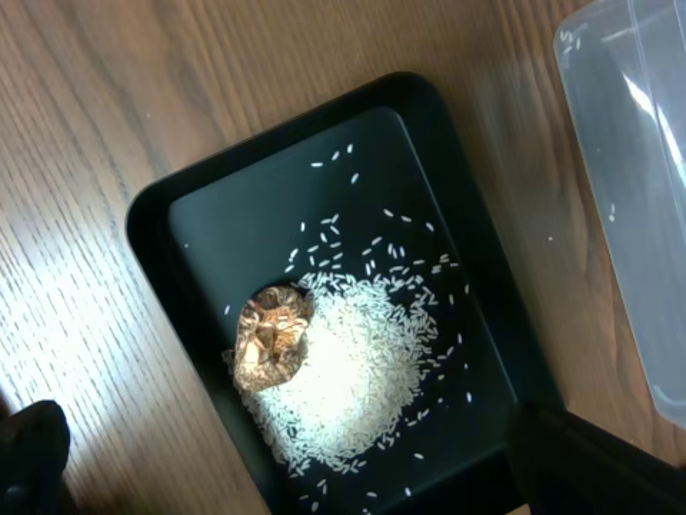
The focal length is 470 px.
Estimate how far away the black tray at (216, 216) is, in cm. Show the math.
Real span ≈ 19.4 cm
Edges: (213, 401), (507, 265)
Apparent span = √((507 − 213)² + (401 − 265)²) = 324 px
Distance from the camera = focal length × real span ÷ apparent span = 470 × 19.4 ÷ 324 = 28.1 cm
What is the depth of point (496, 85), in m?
0.299
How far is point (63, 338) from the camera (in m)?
0.286
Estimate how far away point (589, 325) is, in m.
0.323
